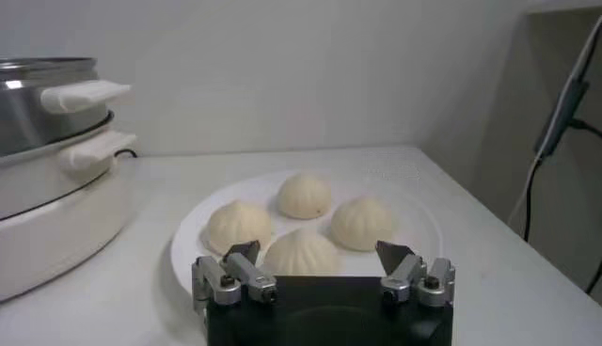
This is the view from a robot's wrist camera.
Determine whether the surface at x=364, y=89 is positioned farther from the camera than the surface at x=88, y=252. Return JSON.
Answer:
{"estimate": true}
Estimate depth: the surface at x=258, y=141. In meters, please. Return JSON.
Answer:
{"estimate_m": 0.686}
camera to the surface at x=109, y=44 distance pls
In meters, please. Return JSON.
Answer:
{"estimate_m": 0.589}
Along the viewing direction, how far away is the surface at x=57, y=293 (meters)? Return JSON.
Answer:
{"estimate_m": 0.322}
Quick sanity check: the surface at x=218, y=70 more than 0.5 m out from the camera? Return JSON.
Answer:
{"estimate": true}
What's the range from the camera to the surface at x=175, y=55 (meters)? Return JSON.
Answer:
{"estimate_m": 0.600}
